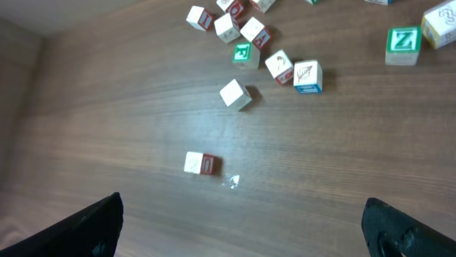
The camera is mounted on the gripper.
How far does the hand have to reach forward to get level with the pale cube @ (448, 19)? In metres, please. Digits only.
0.198

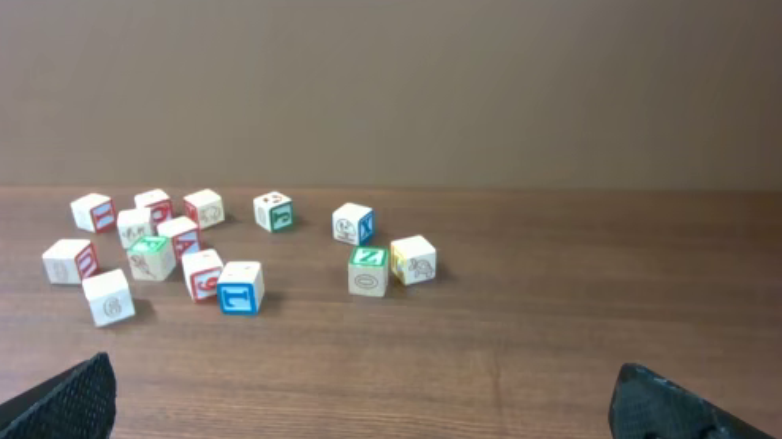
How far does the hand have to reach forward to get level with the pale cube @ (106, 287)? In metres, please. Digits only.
0.264

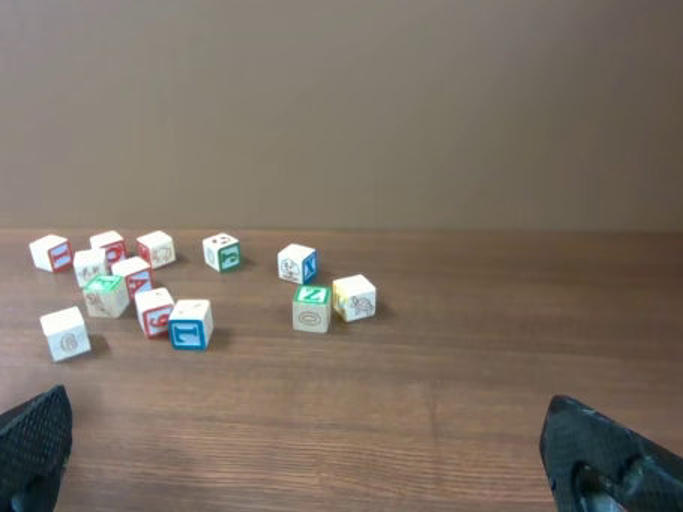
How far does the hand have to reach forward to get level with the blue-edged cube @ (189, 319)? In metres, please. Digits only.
0.272

